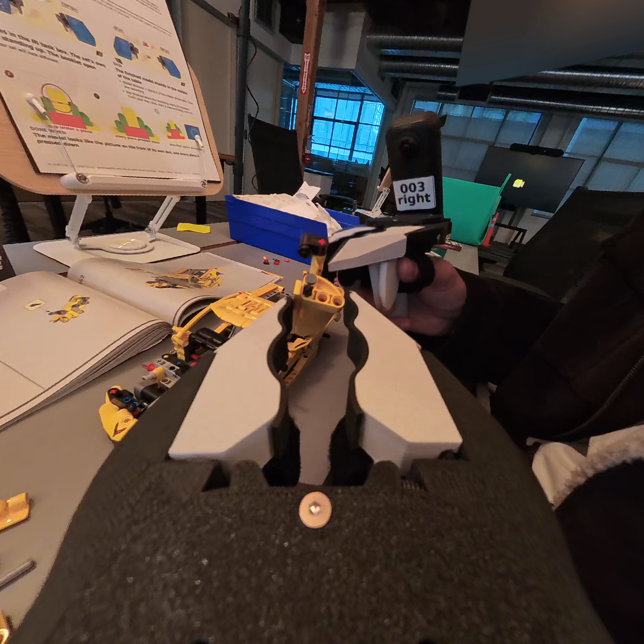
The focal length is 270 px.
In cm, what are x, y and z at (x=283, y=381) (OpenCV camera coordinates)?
(-3.9, 6.1, 27.7)

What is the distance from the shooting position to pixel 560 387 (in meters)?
0.267

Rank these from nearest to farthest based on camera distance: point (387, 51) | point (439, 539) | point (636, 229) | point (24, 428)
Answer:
1. point (439, 539)
2. point (24, 428)
3. point (636, 229)
4. point (387, 51)

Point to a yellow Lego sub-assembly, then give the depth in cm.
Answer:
[317, 313], 14.5 cm

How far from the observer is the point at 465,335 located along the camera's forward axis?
0.315 m

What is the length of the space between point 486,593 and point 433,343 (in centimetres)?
31.2

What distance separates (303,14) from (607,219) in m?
5.764

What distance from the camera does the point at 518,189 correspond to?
472.2cm

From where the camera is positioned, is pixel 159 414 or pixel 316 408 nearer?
pixel 159 414

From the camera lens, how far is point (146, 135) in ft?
1.404

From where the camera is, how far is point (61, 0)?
1.123ft

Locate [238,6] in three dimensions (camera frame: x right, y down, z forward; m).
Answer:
(-1.182, -4.451, 3.816)

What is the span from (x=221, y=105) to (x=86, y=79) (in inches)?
195.28

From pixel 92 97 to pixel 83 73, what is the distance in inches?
1.04

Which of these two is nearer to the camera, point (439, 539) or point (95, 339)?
point (439, 539)

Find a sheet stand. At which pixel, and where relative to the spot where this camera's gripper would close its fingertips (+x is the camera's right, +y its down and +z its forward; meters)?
(134, 182), offset (-0.277, -0.192, 0.247)

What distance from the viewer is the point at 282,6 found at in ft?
14.127

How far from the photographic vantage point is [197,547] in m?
0.045

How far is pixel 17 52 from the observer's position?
1.015 feet

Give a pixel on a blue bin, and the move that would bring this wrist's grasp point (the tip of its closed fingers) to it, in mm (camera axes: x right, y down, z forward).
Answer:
(271, 226), offset (-116, -207, 474)
